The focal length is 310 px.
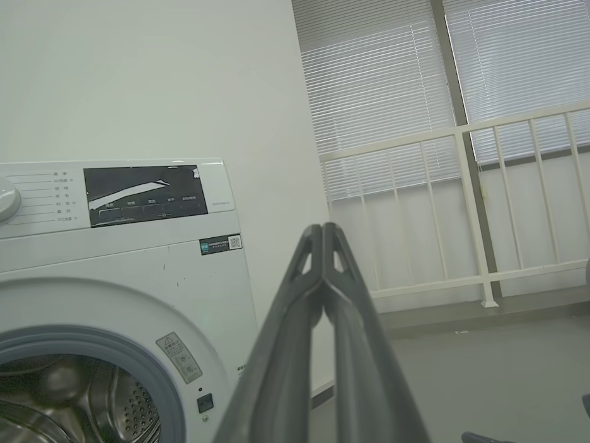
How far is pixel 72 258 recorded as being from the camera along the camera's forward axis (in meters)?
0.414

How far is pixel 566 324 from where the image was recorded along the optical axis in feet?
4.098

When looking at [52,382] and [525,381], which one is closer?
[52,382]

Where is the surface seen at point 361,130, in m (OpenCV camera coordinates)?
(0.364, -0.504, 1.674)

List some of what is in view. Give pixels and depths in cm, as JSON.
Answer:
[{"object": "white railing", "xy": [495, 184], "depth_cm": 149.7}]

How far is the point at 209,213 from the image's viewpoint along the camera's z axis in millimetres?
505

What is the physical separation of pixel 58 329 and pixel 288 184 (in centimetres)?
88.4

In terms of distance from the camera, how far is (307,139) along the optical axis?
4.118ft

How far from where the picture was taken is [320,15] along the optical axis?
1679mm

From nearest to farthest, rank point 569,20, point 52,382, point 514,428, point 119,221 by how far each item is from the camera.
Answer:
point 119,221 < point 52,382 < point 514,428 < point 569,20

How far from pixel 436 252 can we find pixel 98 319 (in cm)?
158.9

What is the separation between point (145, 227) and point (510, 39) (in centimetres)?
186.3

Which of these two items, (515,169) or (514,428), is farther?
(515,169)

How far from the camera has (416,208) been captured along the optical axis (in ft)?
5.403

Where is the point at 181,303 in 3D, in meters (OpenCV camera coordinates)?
(-0.163, 0.118, 0.468)

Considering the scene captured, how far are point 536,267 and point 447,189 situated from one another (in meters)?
0.595

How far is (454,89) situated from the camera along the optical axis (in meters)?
1.507

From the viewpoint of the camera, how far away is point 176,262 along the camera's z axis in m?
0.470
